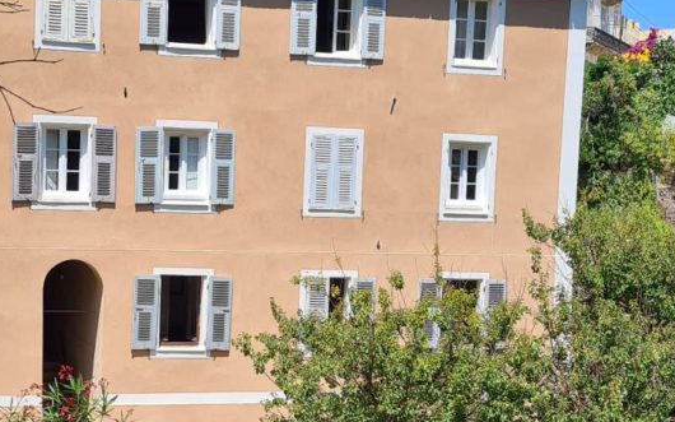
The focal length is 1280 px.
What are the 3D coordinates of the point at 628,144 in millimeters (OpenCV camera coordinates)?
(6548, -1489, 29496)

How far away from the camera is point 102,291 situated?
827 inches

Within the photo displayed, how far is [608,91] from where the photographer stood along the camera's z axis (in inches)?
1159

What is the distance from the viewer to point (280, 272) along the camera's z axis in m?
22.1

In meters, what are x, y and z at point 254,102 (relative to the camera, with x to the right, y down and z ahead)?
(-1.43, -1.85, 21.95)

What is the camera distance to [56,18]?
20.8 m

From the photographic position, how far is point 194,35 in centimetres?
2329

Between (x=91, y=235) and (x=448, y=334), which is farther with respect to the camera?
(x=91, y=235)

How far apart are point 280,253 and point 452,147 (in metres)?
3.79

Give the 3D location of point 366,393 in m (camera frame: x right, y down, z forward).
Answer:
(0.31, 1.96, 13.79)

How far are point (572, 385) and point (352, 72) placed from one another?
10.6m

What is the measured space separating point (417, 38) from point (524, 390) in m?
11.4

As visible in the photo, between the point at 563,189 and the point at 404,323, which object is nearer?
the point at 404,323

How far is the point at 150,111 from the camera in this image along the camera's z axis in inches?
841

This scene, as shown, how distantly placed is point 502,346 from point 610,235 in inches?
75.9

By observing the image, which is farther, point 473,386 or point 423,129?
point 423,129

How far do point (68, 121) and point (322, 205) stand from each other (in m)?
4.64

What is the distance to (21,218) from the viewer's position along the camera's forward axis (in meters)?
20.6

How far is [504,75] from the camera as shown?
23534 millimetres

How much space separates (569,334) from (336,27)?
991 centimetres

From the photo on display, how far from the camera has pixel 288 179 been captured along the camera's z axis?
22152mm
